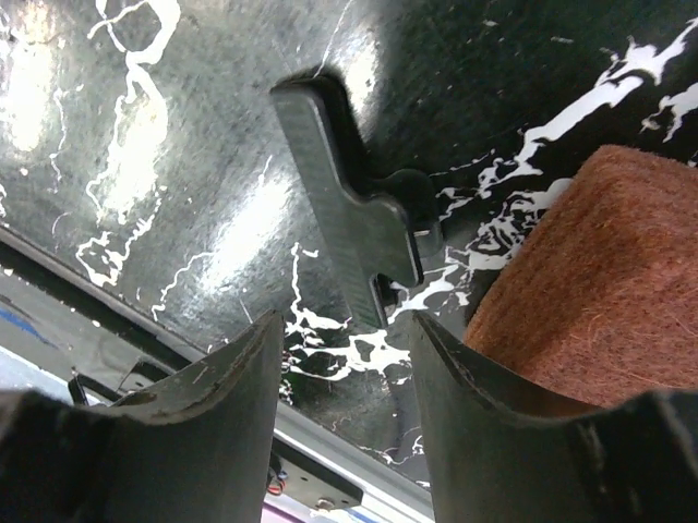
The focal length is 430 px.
Relative to the camera, the surface at column 48, row 90 sits at a depth of 16 cm.
The range from the camera to the surface at column 260, row 363 is 11 cm.
As the crow flies, the surface at column 375, row 290 to the surface at column 606, row 413 is 13 cm.
Of the surface at column 315, row 458 and the surface at column 91, row 148, the camera is farther from the surface at column 315, row 458.
Weighing the surface at column 297, row 274 against the surface at column 606, row 413 for camera distance, the nearer is the surface at column 606, row 413.
Going straight from the surface at column 315, row 458 to the surface at column 91, row 148 covers 26 cm.
The distance from the surface at column 297, row 274 to the surface at column 260, row 363 is 8 cm.
